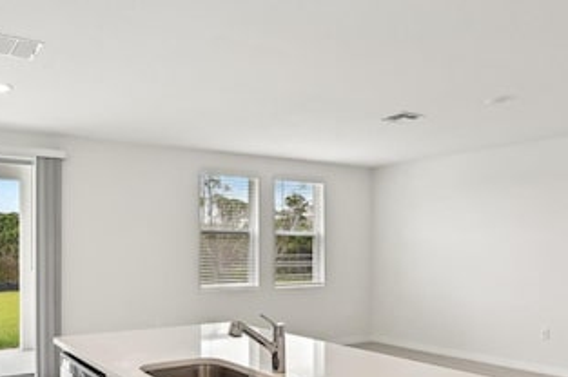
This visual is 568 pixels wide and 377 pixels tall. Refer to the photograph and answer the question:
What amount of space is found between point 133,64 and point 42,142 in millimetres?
2336

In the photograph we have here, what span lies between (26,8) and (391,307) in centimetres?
656

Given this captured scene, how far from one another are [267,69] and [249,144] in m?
2.55

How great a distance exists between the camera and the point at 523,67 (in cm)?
407

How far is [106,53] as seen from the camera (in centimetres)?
335

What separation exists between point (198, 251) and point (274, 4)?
410 centimetres

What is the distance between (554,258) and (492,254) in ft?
2.28

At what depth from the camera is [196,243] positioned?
647 centimetres

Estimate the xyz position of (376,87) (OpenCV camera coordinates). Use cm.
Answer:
(66, -74, 439)

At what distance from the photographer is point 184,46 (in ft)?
10.9

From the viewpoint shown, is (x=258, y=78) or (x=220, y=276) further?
(x=220, y=276)

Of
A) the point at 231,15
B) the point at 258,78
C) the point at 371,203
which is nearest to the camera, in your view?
the point at 231,15

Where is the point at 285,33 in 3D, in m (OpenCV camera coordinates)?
(-0.02, -0.87, 3.25)

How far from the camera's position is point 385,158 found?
764 centimetres

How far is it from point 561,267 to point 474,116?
2115 millimetres

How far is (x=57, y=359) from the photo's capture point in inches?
201

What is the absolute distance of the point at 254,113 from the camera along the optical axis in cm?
500

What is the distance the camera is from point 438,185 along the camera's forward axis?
7.57 m

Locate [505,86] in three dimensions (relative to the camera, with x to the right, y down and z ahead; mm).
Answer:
(1590, -730, 4494)

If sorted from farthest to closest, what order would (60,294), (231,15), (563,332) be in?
(563,332) > (60,294) > (231,15)

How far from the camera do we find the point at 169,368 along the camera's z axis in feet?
7.00

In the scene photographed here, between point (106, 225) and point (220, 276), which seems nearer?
point (106, 225)
